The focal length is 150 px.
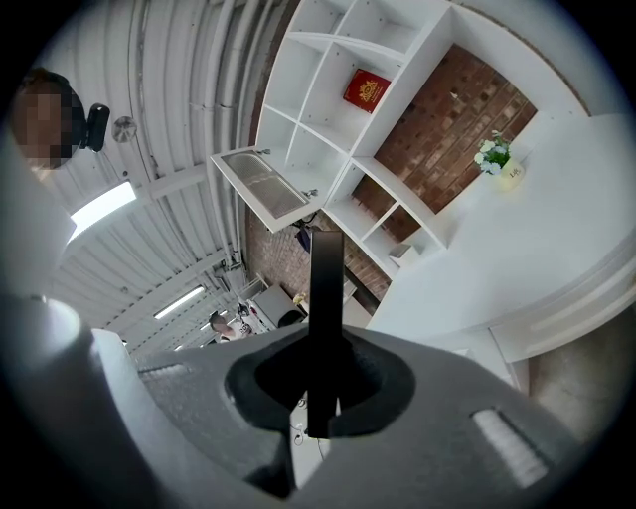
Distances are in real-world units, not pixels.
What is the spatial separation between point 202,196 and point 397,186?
245.8 cm

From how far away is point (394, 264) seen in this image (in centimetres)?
73.6

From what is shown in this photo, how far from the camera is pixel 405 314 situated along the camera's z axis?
1.360 ft

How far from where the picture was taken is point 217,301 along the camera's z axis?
171.73 inches

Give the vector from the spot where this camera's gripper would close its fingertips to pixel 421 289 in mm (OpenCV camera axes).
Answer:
(346, 70, 335)

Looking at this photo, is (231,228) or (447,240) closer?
(447,240)

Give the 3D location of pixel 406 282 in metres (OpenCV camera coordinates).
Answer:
(0.357, 0.123, 0.566)

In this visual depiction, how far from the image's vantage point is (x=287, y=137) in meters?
0.938

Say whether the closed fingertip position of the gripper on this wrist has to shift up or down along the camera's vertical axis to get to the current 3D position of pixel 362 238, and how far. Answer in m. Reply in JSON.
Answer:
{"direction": "up", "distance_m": 0.127}

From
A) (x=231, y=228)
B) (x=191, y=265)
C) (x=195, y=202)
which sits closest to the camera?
(x=195, y=202)

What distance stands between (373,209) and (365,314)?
0.929m

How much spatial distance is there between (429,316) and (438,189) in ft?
2.170

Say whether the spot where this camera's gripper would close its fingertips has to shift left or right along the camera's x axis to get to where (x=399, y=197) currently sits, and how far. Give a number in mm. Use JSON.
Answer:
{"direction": "right", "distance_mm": 310}

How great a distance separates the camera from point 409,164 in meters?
0.654

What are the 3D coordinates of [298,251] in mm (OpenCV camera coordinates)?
(-260, -25, 1759)

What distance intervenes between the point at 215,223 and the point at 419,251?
2.995 metres

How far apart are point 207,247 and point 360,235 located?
3.139 metres

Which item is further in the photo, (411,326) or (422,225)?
(422,225)

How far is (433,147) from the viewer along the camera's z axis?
53.6cm

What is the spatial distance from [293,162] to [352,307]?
4.009 feet

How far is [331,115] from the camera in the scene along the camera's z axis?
66.1 centimetres

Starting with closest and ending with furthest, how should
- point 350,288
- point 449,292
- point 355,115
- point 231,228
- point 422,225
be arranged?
point 449,292 < point 422,225 < point 355,115 < point 350,288 < point 231,228

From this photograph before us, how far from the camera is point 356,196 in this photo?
0.953 meters

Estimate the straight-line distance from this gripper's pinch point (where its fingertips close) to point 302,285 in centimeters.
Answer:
210.6

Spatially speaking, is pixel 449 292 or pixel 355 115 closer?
pixel 449 292

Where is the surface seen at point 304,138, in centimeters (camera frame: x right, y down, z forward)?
(-8.7, -62.3, 70.0)

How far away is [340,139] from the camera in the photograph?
625 millimetres
